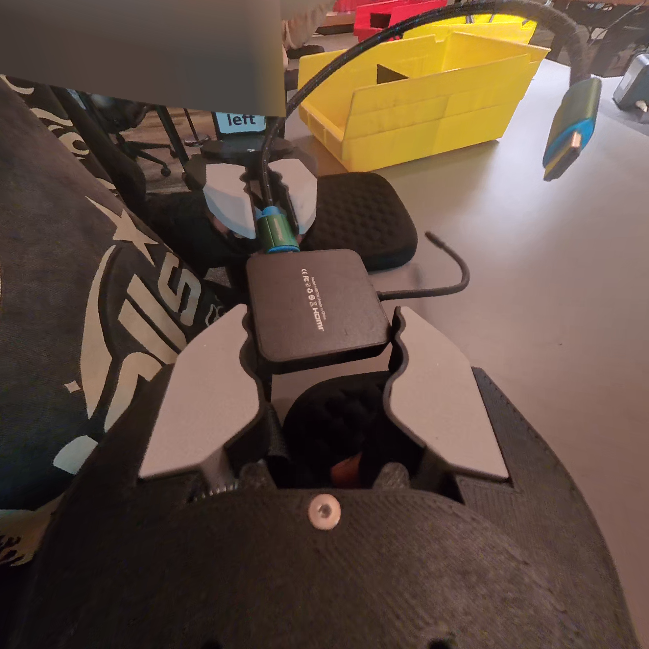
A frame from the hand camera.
In the comparison between the spot at pixel x=636, y=341 and the spot at pixel x=31, y=384, the closer to the camera is the spot at pixel x=31, y=384.
Relative to the camera, the spot at pixel x=570, y=122 sits at a depth of 10.4 centimeters.
Depth-wise, of the spot at pixel x=18, y=335 and the spot at pixel x=569, y=376, the nearer is the spot at pixel x=18, y=335.
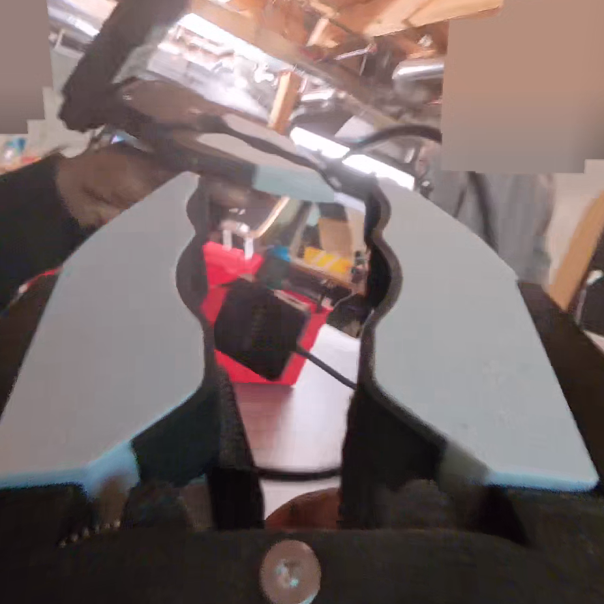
In the comparison between the spot at pixel x=102, y=538 and the spot at pixel x=289, y=227, the closer to the camera is the spot at pixel x=102, y=538.
Relative to the camera, the spot at pixel x=145, y=210 sits at a depth of 10.7 centimeters.
Depth-wise, of the spot at pixel x=467, y=264 and the spot at pixel x=404, y=392, the nearer is the spot at pixel x=404, y=392.
